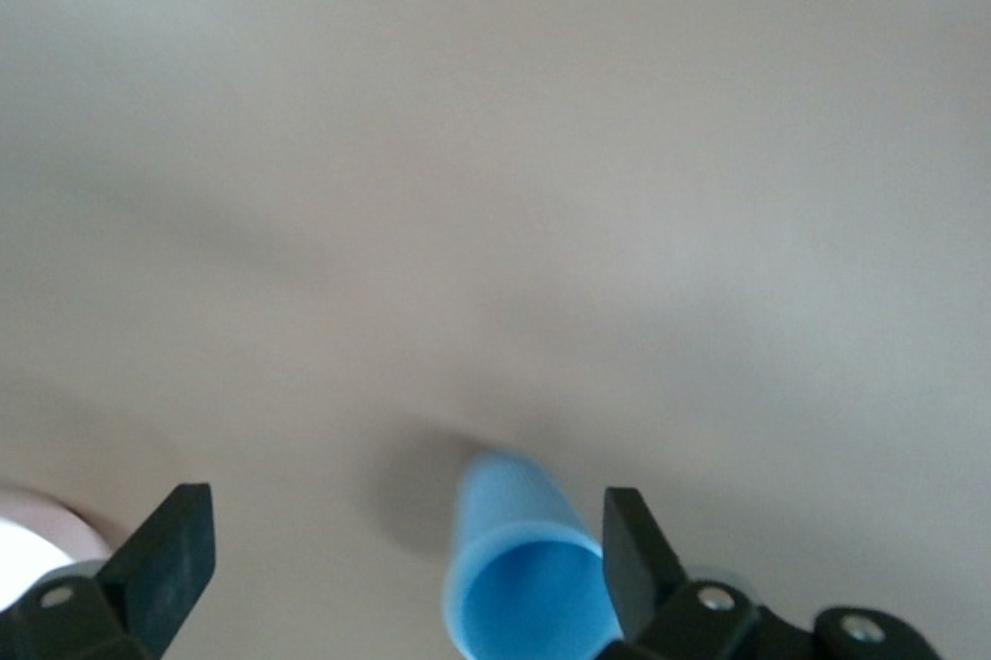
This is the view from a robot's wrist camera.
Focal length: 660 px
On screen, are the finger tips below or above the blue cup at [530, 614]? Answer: above
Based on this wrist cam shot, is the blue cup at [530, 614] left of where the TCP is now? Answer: no
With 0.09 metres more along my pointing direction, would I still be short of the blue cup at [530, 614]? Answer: yes
